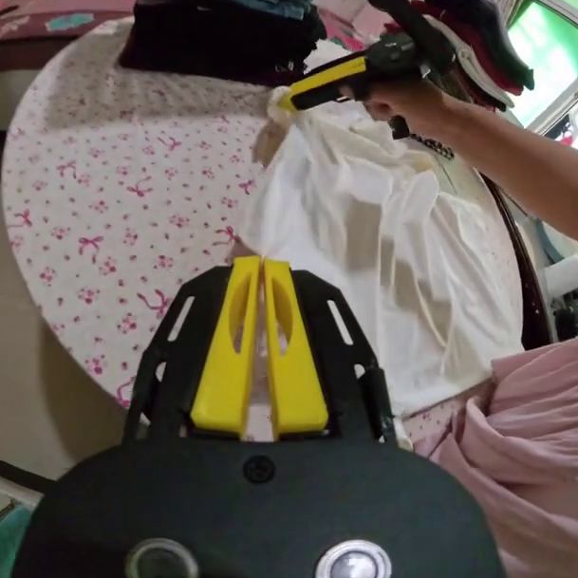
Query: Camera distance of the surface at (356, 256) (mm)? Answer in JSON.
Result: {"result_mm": 348}
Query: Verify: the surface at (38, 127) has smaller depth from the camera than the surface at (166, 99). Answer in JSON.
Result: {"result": true}
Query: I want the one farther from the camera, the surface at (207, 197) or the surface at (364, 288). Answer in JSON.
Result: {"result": "surface at (364, 288)"}
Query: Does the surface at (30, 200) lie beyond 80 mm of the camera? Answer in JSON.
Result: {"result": true}
